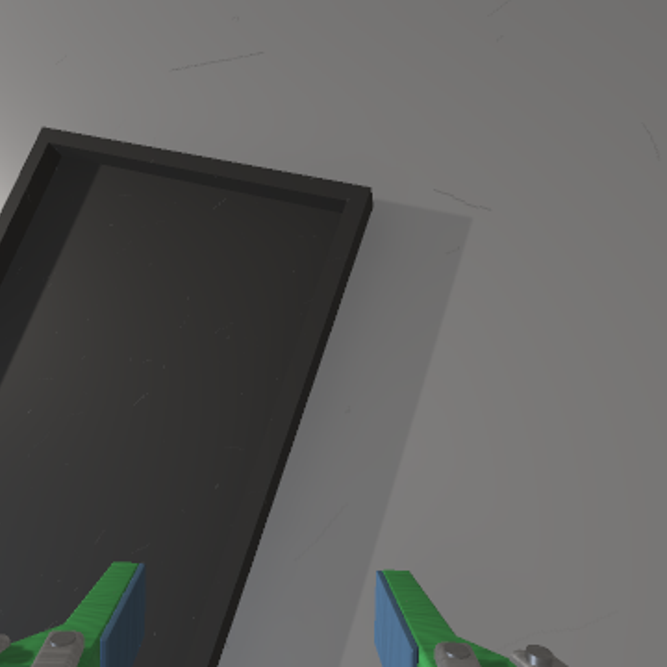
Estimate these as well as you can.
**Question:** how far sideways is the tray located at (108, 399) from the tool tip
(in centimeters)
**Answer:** left 5.5cm

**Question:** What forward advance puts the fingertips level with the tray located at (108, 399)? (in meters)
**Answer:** 0.056m

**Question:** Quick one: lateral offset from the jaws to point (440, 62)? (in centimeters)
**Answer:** right 6.7cm

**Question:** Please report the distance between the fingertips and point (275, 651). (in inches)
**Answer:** 1.3in

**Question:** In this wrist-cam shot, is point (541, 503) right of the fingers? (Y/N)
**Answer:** Y

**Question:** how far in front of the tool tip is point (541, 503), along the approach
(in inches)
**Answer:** 0.7in

